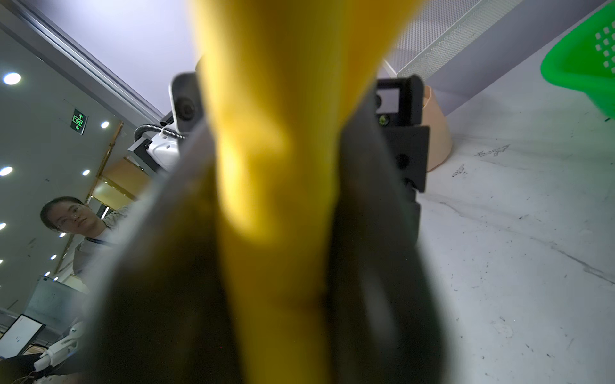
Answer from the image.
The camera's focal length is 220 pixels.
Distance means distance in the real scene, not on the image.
(1) The point at 511,188 is how far from the point at 102,28? Tell me briefly.
Solution: The distance is about 35.5 inches.
(2) Please determine how far apart the point at 179,66 and the point at 422,133 are. Tell me briefly.
Solution: I'd say 25.9 inches.
(3) State how much farther from the camera the point at 179,66 is than the point at 435,69. Tell me briefly.
Solution: My estimate is 6.7 inches.
(4) how much further is the point at 102,28 than the point at 448,298 from the cam
Tell me briefly.
Solution: Around 9.6 inches, I think.
(5) Estimate the depth separation of the point at 511,188 relative to the point at 422,133. Tell me briefly.
Solution: That's about 8.7 inches.
(6) what's the real distance the point at 435,69 to the point at 461,318
Tell me briefly.
Solution: Somewhere around 14.7 inches.
(7) Please report the distance between the lens and the point at 461,318. Tell me briefly.
Solution: Roughly 10.2 inches.
